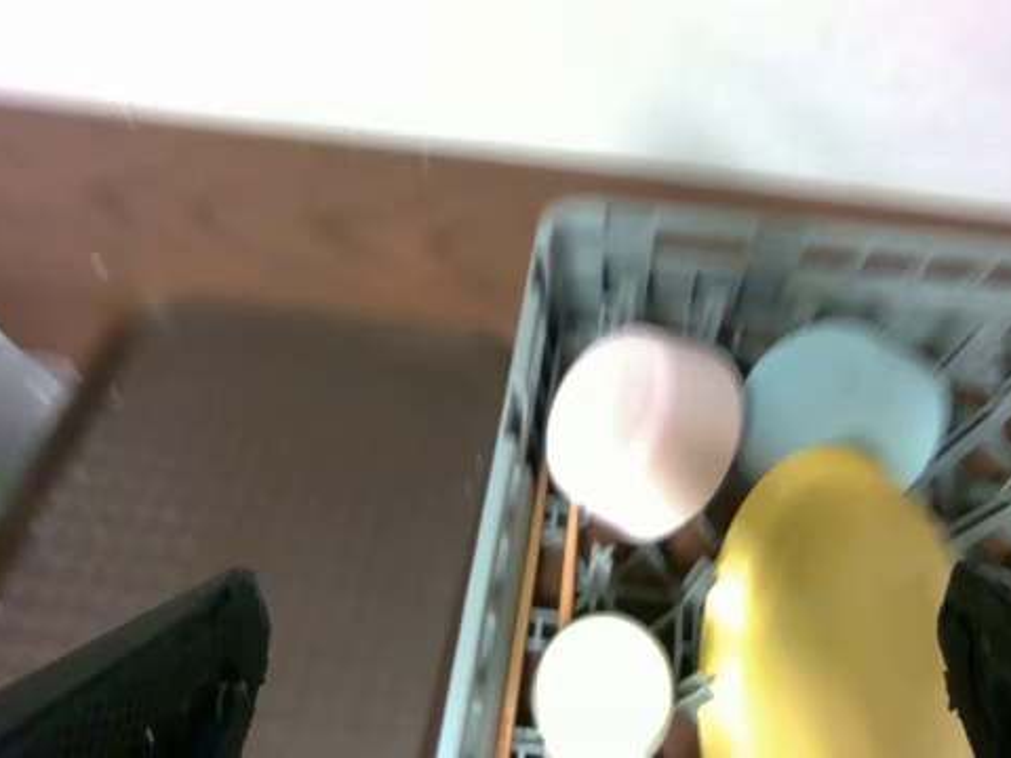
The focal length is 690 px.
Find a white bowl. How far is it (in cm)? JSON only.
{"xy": [645, 432], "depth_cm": 33.6}
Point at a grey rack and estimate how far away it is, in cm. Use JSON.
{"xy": [554, 253], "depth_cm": 42.8}
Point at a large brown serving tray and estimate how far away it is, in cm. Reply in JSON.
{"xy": [239, 485], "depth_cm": 44.1}
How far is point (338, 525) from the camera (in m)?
0.430
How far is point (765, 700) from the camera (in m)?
0.339
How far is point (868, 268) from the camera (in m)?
0.440
